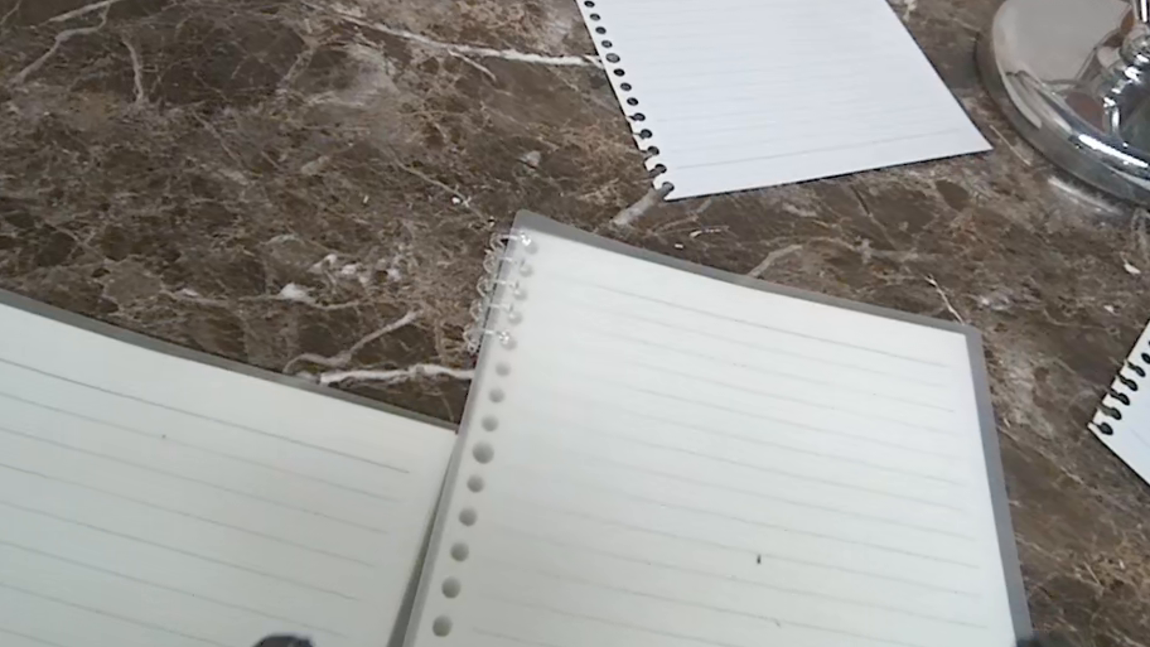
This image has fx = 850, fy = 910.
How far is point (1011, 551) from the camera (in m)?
0.281
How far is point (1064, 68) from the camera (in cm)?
43.7
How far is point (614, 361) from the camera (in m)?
0.294
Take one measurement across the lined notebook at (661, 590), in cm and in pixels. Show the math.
True size: about 18.6 cm
Edges: (420, 590), (1018, 590)
Size in the image = 1018 - 420 = 598 px
